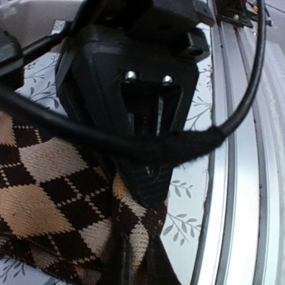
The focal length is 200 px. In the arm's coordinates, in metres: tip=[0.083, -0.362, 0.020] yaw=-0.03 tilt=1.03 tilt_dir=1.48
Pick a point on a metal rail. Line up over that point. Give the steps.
Metal rail: pixel (282, 148)
Spot straight below the gripper: (138, 242)
Error right in the image ≈ 0.129 m
Error up in the image ≈ 0.067 m
Image right, in the arm's axes = (cos(yaw), sin(yaw)) = (cos(-0.03), sin(-0.03)) = (1.000, -0.030)
Image up, in the arm's axes = (-sin(yaw), cos(yaw)) = (0.030, 1.000)
Move = error right · image right + error up · image up = 0.129 · (1.000, -0.030) + 0.067 · (0.030, 1.000) = (0.131, 0.063) m
Goal = tip + move = (0.083, -0.362) + (0.131, 0.063) = (0.214, -0.299) m
Distance to move = √(0.131² + 0.063²) = 0.145 m
Lined up already (within 0.02 m)? 0.145 ≥ 0.02, so no
